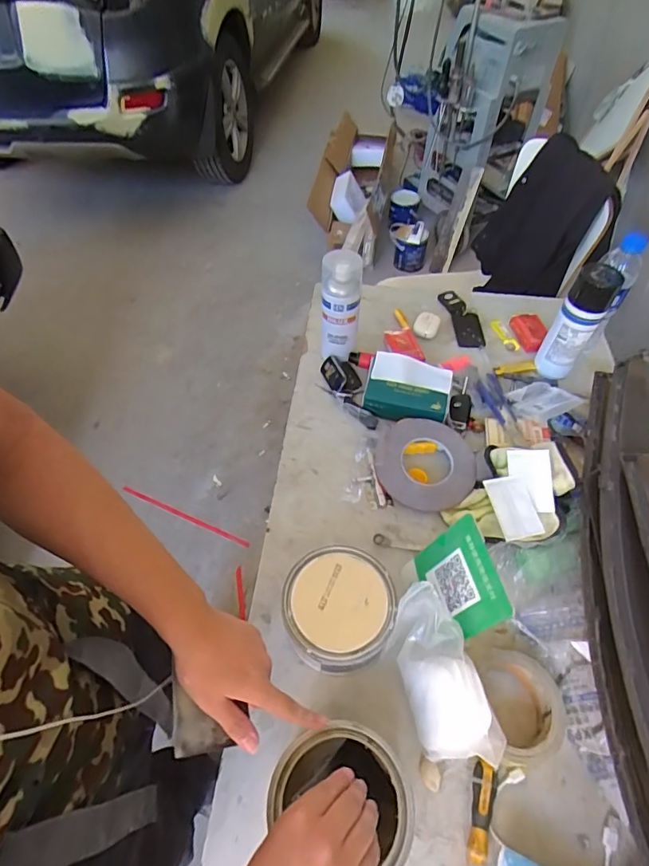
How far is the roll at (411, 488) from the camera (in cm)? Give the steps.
Endpoints: (374, 464), (477, 465)
Actual size ≈ 15.8 cm
Size in pixels = √((477 − 374)² + (465 − 464)²) = 103 px
Focal length ≈ 470 px
Distance = focal length × actual size / size in pixels = 470 × 15.8 / 103 = 72.1 cm
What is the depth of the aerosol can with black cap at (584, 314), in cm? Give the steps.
Endpoints: (609, 265), (544, 378)
Actual size ≈ 21.5 cm
Size in pixels = √((609 − 544)² + (378 − 265)²) = 130 px
Distance = focal length × actual size / size in pixels = 470 × 21.5 / 130 = 77.7 cm
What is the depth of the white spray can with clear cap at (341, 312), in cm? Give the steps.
Endpoints: (342, 249), (341, 360)
Actual size ≈ 18.7 cm
Size in pixels = √((342 − 341)² + (360 − 249)²) = 111 px
Distance = focal length × actual size / size in pixels = 470 × 18.7 / 111 = 79.2 cm
